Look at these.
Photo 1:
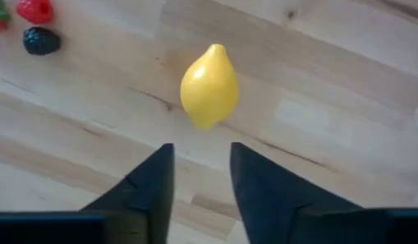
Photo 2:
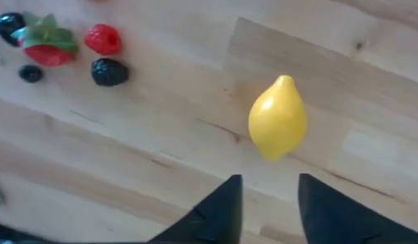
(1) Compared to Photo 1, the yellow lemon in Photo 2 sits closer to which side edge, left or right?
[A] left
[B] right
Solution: [B]
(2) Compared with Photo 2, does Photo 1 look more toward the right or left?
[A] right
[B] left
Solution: [A]
